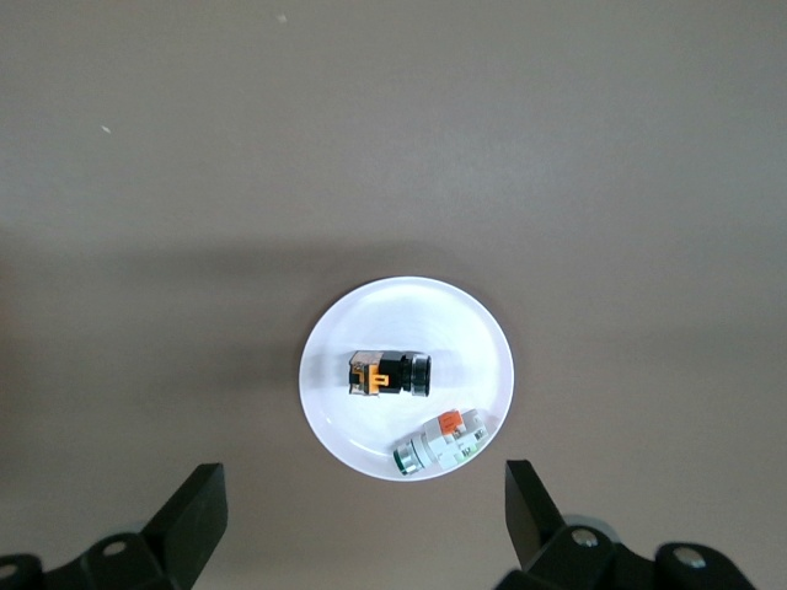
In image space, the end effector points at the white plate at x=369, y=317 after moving up.
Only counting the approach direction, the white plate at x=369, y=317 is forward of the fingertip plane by 9.9 inches.
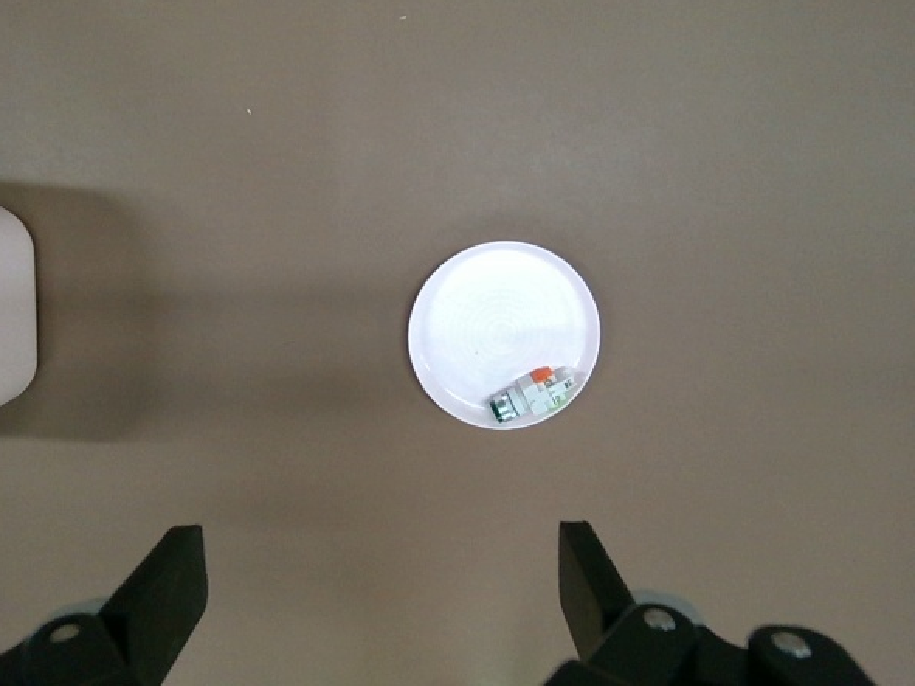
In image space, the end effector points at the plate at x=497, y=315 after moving up.
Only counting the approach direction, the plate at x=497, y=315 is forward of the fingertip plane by 16.8 inches.
